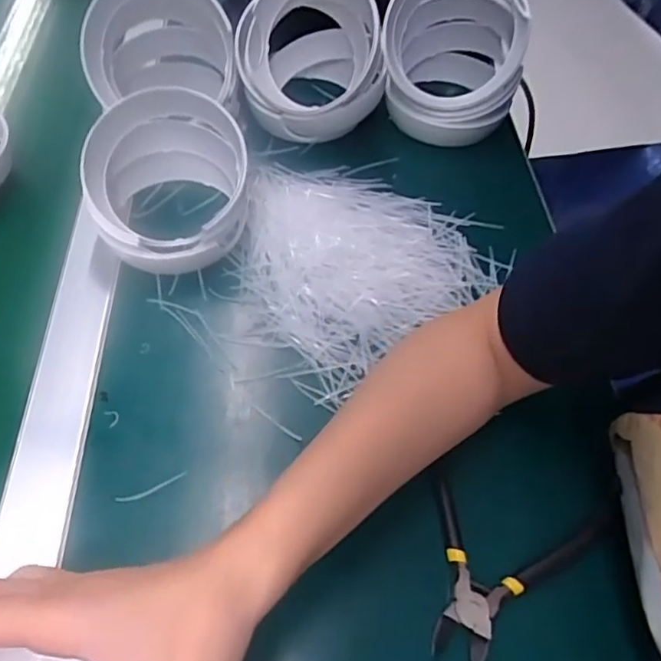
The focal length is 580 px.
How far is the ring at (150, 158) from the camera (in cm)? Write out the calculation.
Edge pixels: (164, 87), (164, 274)
True size ≈ 14.2 cm
Apparent size = 274 - 87 = 187 px
Distance = focal length × true size / apparent size = 580 × 14.2 / 187 = 44.0 cm
